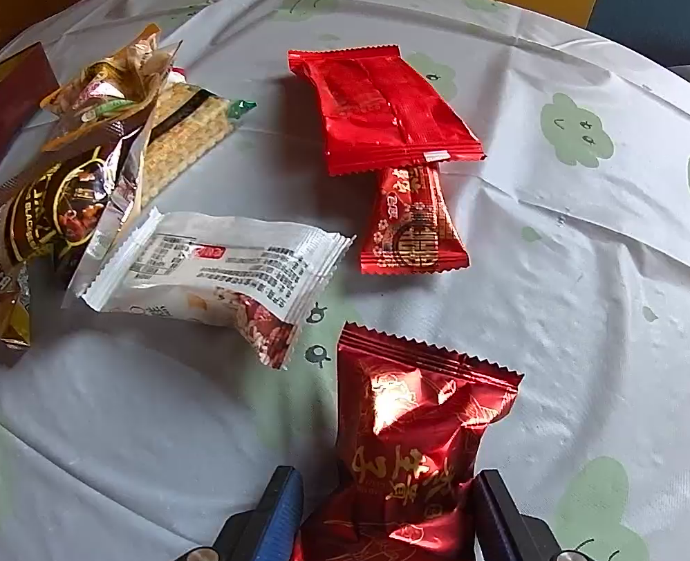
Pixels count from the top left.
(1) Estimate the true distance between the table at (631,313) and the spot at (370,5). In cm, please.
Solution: roughly 27.6 cm
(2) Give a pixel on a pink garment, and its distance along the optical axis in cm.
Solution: pink garment not found
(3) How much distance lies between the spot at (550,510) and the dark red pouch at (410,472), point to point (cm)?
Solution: roughly 5.3 cm
